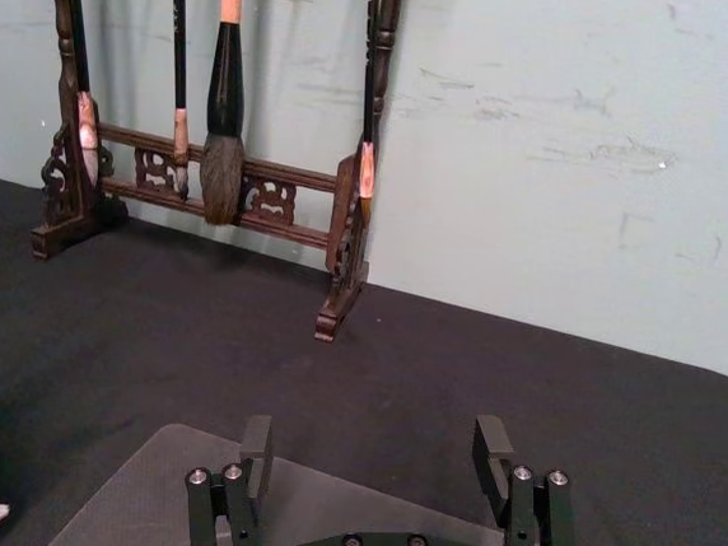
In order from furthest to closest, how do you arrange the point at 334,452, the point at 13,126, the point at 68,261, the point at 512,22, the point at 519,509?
1. the point at 13,126
2. the point at 68,261
3. the point at 512,22
4. the point at 334,452
5. the point at 519,509

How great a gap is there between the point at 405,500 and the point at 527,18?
1.004ft

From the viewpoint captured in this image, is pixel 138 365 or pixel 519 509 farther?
pixel 138 365

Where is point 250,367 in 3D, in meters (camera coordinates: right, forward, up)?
(-0.074, 0.325, -0.061)

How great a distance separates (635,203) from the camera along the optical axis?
0.36m

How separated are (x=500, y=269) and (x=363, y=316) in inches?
4.61

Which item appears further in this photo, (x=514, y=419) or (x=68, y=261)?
(x=68, y=261)

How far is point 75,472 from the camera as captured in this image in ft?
0.78

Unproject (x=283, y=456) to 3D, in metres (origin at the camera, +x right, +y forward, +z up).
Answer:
(-0.043, 0.266, -0.098)

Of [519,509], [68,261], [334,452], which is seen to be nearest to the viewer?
[519,509]

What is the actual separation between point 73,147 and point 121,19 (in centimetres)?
12.1

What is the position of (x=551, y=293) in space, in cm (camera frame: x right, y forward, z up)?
(14.9, 40.2, -1.6)

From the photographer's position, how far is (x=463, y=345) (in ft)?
1.24

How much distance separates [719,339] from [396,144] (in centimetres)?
28.2

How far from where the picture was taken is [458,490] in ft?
0.86

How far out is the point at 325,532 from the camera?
23.1 centimetres

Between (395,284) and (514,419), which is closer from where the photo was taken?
(514,419)

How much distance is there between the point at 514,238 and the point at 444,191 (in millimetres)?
66

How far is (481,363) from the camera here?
36.3 centimetres

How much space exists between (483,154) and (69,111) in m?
0.33

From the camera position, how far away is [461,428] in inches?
11.94

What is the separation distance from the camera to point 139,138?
39.2 cm

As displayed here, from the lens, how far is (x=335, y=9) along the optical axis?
36.5 cm
